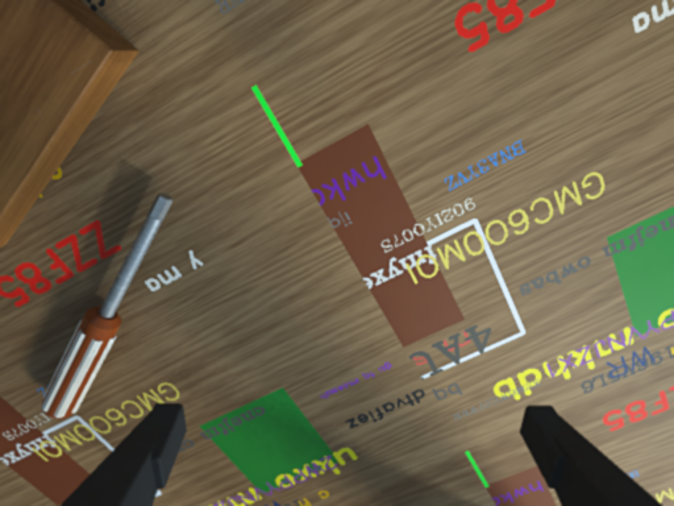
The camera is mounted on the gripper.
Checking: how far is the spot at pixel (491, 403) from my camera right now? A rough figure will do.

25 cm.

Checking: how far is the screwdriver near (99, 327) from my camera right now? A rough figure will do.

20 cm.

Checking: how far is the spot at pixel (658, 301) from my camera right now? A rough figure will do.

22 cm.

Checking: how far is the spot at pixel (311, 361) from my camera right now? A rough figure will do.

23 cm.

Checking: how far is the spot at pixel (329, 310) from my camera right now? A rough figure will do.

22 cm.

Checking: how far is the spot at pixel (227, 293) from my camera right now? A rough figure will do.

21 cm.

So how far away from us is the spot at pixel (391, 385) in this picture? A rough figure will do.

24 cm.

